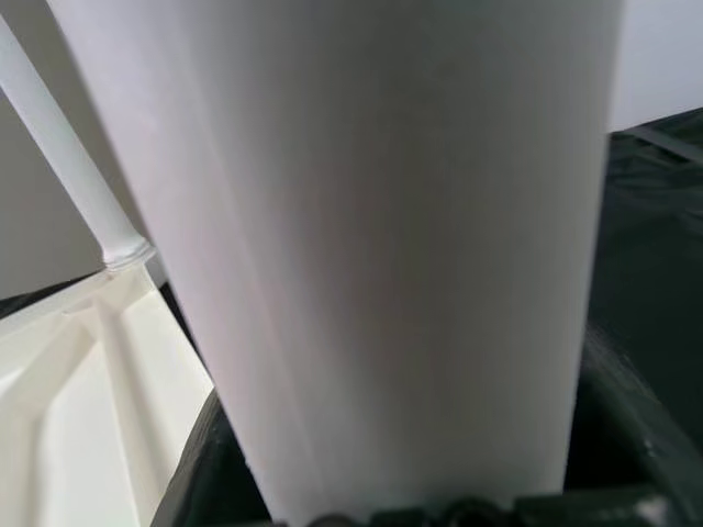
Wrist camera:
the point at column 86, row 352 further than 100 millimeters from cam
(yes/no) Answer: Yes.
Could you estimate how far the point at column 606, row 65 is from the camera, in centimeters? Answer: 6.3 centimeters.
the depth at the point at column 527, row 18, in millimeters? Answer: 41 millimeters.
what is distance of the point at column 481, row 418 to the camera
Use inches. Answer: 2.3 inches.
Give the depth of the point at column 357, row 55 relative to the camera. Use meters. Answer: 0.041 meters.
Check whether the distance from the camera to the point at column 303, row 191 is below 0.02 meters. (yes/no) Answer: No.
